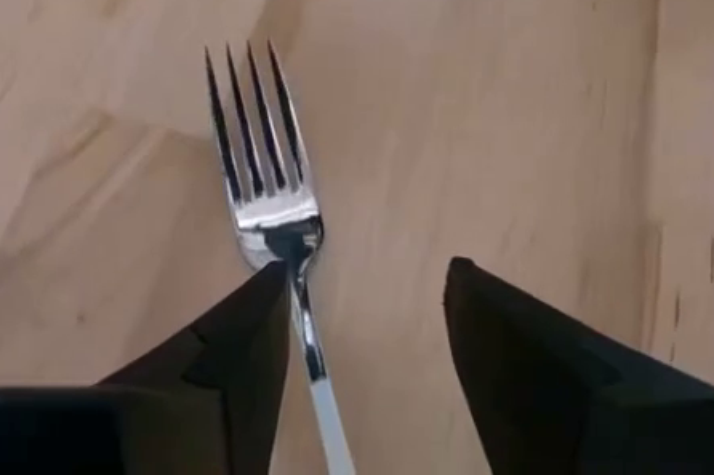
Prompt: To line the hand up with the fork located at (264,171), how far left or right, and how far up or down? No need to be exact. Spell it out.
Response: left three centimetres; up one centimetre

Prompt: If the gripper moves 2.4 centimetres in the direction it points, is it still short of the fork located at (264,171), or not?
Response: yes

